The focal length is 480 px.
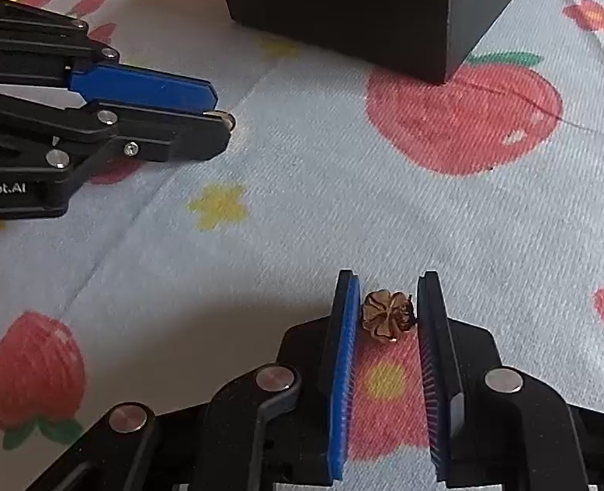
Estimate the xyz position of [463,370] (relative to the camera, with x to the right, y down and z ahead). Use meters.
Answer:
(0.028, 0.023, 0.082)

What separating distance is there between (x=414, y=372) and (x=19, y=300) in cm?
14.5

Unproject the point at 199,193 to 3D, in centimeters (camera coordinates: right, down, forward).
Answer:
(-3.8, -1.8, 17.3)

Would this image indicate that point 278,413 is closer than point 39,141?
Yes

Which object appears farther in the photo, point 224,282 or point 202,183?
point 202,183

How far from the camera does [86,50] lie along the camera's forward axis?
0.537 feet

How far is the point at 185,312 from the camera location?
14.7cm

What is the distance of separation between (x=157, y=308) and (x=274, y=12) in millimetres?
145

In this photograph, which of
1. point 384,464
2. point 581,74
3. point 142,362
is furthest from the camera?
point 581,74

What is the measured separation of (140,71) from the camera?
0.17 metres

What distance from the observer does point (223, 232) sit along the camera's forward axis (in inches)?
6.34

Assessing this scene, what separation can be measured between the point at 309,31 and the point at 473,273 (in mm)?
134

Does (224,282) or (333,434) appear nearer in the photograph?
(333,434)

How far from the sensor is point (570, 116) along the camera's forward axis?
0.523 ft

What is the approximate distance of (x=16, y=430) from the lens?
0.438 ft

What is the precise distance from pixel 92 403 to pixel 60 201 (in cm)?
6.2

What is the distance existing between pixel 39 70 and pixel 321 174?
0.12m

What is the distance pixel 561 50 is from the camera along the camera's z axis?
0.18 meters

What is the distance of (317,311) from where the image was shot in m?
0.14

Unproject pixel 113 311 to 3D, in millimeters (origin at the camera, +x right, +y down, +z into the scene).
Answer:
(-64, 24, 152)

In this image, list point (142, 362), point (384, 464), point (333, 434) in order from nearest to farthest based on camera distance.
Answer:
point (333, 434) → point (384, 464) → point (142, 362)

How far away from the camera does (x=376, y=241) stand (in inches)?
5.83

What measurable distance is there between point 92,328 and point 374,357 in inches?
3.66
